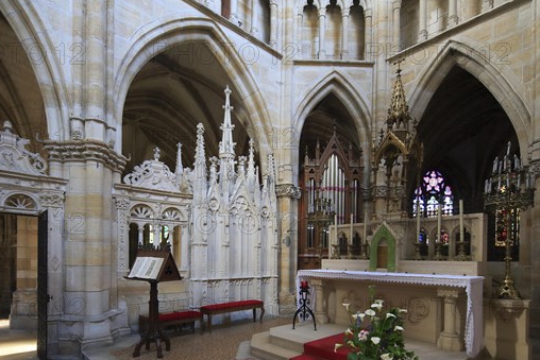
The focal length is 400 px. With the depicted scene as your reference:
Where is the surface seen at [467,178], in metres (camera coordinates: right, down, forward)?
(10.25, -0.07, 20.93)

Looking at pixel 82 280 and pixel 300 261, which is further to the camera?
pixel 300 261

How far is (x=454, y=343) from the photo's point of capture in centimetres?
578

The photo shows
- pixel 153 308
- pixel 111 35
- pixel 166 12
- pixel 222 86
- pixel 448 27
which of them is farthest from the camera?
pixel 222 86

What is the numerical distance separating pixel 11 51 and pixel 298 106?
8328mm

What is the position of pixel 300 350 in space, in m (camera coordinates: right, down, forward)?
(0.48, 2.72, 6.39)

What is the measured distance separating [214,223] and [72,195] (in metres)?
3.38

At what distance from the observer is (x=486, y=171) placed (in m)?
20.4

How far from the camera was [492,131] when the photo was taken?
63.9ft

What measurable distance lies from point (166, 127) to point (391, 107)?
12157 millimetres

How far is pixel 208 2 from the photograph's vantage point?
10386 millimetres

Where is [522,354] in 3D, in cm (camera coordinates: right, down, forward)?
(359, 248, 583)

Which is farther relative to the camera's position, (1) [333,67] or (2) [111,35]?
(1) [333,67]

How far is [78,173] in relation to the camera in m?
6.90

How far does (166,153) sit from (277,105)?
8.27 meters

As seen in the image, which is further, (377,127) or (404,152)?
(377,127)

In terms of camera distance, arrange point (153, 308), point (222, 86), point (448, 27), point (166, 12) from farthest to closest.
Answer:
1. point (222, 86)
2. point (448, 27)
3. point (166, 12)
4. point (153, 308)

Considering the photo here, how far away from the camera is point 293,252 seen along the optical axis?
40.3 ft

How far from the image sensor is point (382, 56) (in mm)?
12921

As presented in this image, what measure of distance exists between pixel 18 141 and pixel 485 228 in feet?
24.8

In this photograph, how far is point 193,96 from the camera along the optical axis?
48.9 ft

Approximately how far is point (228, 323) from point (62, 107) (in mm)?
5784

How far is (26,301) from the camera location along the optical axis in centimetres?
918
